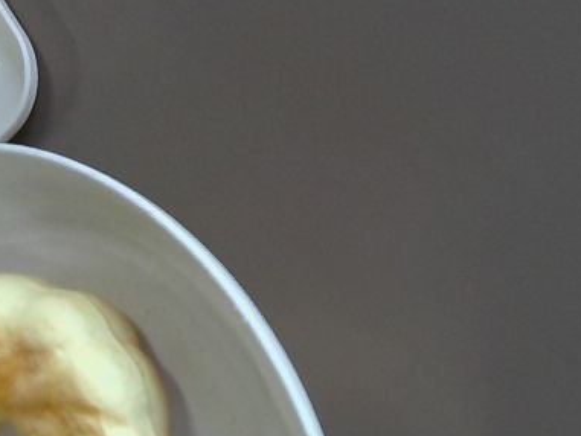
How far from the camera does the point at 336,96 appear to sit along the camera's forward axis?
0.994 ft

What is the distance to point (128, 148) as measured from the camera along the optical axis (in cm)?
33.8

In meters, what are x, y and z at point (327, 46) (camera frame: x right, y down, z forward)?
(0.016, -0.074, 0.304)

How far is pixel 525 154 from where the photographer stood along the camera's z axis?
0.278m

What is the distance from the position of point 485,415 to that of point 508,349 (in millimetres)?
29

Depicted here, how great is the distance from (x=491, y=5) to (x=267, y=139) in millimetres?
109

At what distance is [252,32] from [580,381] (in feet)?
0.654

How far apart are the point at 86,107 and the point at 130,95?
0.026 metres

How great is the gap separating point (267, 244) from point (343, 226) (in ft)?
0.117

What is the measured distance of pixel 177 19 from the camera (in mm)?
329

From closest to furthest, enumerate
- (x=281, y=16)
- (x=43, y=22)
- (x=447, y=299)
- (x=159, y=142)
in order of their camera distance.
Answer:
(x=447, y=299) → (x=281, y=16) → (x=159, y=142) → (x=43, y=22)

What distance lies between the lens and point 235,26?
318 mm

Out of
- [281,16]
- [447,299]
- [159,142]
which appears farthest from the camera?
[159,142]

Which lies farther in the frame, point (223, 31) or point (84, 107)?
point (84, 107)

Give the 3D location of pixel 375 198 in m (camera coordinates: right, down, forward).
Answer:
(0.036, -0.008, 0.299)

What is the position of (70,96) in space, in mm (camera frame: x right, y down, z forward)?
(-110, -61, 353)

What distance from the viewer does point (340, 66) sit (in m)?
0.302

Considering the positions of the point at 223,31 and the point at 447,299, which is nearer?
the point at 447,299

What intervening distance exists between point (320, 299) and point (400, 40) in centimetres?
11.5

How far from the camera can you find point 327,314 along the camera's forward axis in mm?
306

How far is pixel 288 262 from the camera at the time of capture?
311mm

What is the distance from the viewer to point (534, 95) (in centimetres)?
27.6

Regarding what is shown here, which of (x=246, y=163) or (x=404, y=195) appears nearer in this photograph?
(x=404, y=195)
